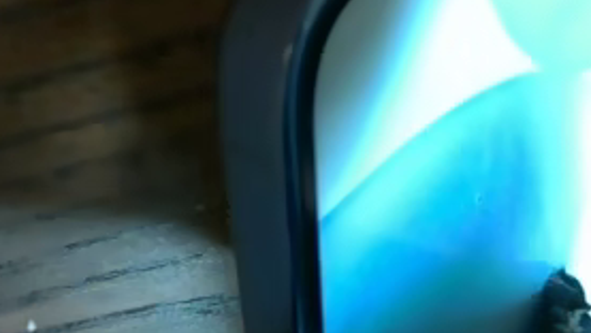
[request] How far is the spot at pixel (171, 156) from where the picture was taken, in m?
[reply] About 0.094 metres from the camera.
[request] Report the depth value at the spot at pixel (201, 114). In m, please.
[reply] 0.091 metres or so.
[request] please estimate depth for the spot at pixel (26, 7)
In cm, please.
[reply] About 8.0 centimetres.
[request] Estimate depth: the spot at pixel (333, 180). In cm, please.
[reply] I'd say 6.8 centimetres.
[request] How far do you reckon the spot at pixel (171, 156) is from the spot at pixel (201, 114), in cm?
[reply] My estimate is 0.7 centimetres.
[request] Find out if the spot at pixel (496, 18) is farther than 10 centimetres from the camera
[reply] Nope.
